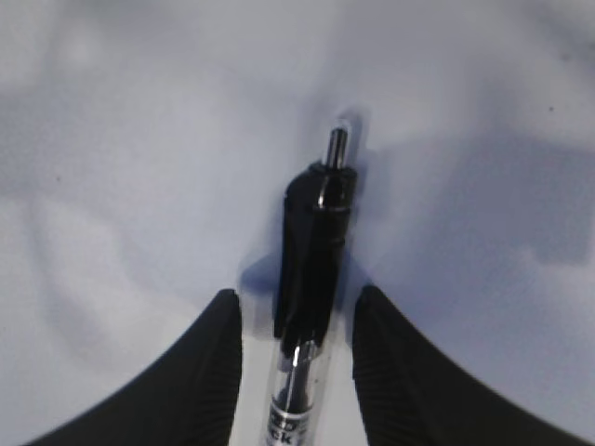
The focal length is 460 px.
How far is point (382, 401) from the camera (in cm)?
9.1
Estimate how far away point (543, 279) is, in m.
0.111
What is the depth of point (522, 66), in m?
0.097
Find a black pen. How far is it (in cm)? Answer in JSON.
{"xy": [319, 195], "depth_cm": 10.4}
